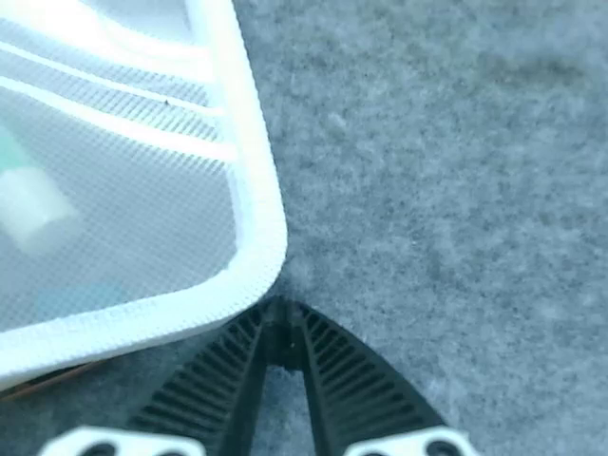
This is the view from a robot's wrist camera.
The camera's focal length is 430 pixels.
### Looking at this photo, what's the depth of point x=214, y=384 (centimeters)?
9.1cm

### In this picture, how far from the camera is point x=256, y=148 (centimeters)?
13.5cm

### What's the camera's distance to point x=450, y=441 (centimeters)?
7.4cm

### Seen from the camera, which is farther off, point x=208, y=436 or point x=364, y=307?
point x=364, y=307

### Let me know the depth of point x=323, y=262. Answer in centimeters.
13.7cm

